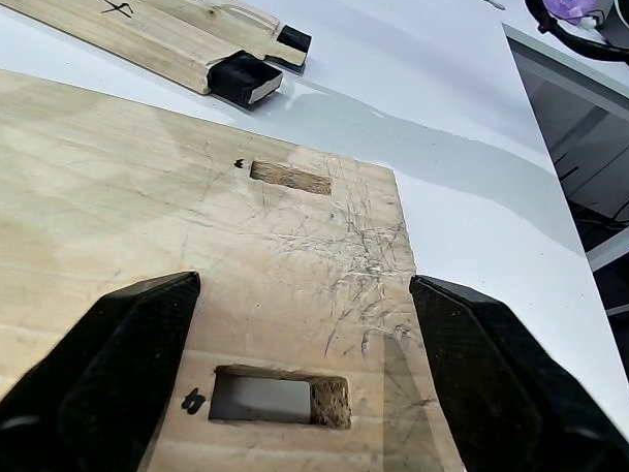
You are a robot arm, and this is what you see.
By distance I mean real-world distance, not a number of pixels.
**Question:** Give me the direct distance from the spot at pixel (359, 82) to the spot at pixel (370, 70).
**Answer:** 1.1 inches

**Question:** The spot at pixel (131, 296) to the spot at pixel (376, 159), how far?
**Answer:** 6.5 inches

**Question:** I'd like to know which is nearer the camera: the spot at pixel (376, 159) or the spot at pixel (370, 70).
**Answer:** The spot at pixel (376, 159)

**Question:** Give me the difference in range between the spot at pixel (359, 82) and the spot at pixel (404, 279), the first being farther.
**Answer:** 5.5 inches

